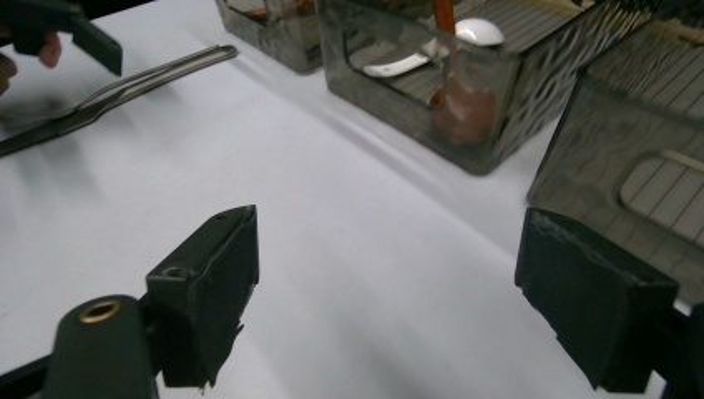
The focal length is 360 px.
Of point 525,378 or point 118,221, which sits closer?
point 525,378

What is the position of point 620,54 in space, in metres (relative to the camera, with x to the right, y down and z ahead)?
(0.120, -0.065, 0.160)

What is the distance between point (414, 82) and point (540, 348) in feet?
0.677

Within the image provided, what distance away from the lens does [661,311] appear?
2.47 inches

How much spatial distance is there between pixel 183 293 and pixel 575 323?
7.8cm

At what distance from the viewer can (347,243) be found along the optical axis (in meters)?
0.192

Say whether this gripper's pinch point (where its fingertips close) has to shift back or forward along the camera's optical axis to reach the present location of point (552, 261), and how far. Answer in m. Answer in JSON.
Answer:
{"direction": "back", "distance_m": 0.029}

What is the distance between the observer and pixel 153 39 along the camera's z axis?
385 millimetres

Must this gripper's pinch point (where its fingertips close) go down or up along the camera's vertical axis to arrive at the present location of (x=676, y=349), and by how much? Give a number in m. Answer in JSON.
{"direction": "down", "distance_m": 0.018}

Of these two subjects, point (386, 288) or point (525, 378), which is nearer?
point (525, 378)

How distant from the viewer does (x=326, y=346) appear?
15.7cm

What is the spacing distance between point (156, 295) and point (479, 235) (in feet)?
0.526

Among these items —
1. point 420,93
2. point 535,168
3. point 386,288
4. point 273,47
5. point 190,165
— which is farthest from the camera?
point 273,47

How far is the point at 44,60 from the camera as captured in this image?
253mm

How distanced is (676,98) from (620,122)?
0.167 meters

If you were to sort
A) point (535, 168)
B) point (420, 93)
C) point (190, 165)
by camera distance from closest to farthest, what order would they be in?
1. point (535, 168)
2. point (190, 165)
3. point (420, 93)

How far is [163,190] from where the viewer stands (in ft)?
0.760

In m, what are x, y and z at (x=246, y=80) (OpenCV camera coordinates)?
(-0.091, -0.103, 0.313)

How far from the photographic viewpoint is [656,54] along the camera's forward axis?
21.6cm

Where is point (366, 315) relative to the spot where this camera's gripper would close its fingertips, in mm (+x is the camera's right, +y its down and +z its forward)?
(-2, 46, 53)

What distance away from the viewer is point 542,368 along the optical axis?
0.144m

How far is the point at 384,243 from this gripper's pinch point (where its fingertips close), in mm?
80

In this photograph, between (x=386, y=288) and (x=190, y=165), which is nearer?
(x=386, y=288)

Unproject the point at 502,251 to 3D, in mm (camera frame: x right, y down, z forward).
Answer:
(75, 26, 180)

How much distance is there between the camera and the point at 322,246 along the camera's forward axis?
19.2cm

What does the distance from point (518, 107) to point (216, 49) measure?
286 millimetres

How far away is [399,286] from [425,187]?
0.066 meters
